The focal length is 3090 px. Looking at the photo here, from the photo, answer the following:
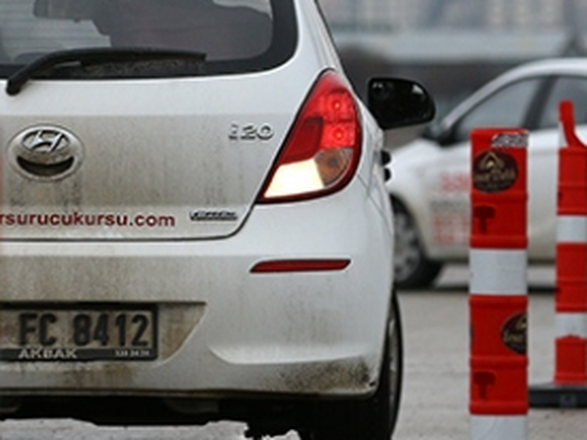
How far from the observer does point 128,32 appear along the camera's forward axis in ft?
25.7

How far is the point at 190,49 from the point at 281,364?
0.85 m

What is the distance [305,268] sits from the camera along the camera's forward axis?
7.56m

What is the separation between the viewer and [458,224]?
61.5 feet

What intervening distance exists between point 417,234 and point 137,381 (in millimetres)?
11633

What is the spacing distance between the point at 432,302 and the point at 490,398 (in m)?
11.4

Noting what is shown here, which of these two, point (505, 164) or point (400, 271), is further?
point (400, 271)

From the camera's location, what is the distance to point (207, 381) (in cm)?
753

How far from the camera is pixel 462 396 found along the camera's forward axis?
447 inches

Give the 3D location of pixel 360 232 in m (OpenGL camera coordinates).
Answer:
(0.17, -0.03, -7.69)

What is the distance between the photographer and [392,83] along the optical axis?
29.9ft

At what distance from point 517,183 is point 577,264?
4361mm

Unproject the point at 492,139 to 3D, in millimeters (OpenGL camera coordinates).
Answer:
(427, 173, -6621)

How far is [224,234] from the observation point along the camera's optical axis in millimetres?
7564

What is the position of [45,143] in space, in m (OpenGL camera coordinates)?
(-0.61, 0.19, -7.59)

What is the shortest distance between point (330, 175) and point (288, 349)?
457 millimetres

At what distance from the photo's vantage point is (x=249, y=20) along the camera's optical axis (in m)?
7.92

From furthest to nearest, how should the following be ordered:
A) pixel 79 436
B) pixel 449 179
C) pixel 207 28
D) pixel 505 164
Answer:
pixel 449 179
pixel 79 436
pixel 207 28
pixel 505 164

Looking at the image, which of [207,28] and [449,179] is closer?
[207,28]

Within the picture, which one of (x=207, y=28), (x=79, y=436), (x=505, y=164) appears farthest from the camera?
(x=79, y=436)

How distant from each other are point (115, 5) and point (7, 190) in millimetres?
642

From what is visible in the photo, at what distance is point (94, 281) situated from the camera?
24.5 feet
